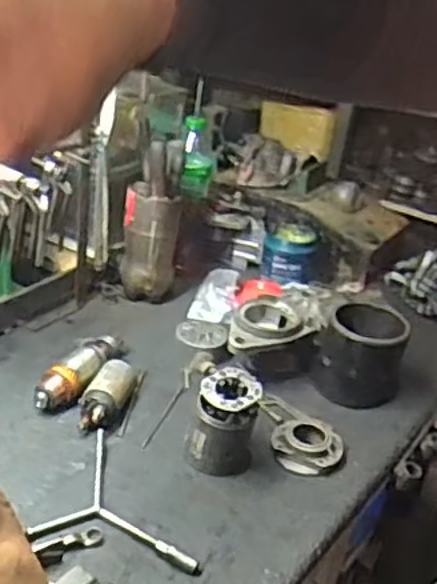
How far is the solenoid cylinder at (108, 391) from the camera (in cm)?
100.4
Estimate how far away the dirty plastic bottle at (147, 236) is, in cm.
123.6
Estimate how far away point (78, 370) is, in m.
1.03
